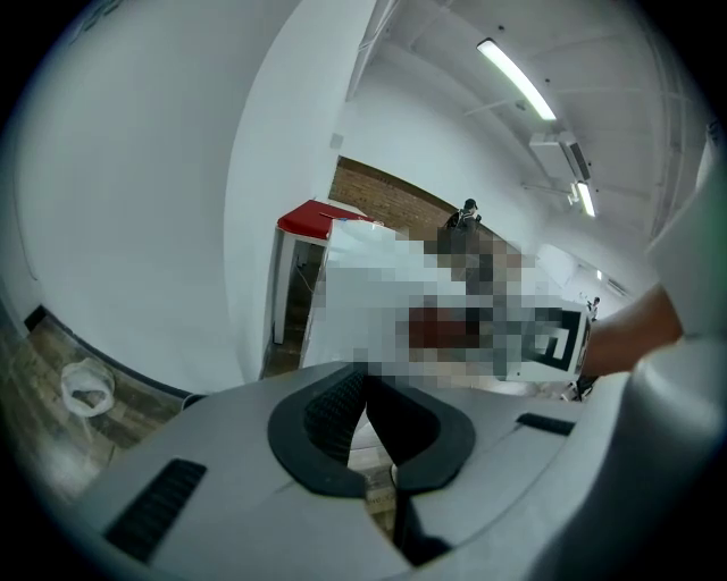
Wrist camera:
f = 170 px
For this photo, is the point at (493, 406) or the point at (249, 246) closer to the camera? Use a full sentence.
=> Of the point at (249, 246) and the point at (493, 406), the one nearer the lens is the point at (493, 406).
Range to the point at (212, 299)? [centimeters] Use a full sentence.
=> The point at (212, 299) sits 27.6cm from the camera.
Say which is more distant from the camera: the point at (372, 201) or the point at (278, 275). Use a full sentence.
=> Of the point at (372, 201) and the point at (278, 275), the one sitting further away is the point at (372, 201).
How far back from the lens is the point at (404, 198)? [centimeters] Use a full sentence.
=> The photo places the point at (404, 198) at a depth of 239.7cm.
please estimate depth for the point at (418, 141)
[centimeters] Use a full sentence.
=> From where the picture was taken, the point at (418, 141) is about 188.5cm away.
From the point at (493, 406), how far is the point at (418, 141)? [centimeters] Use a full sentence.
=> Between the point at (493, 406) and the point at (418, 141), the distance is 283.5cm.
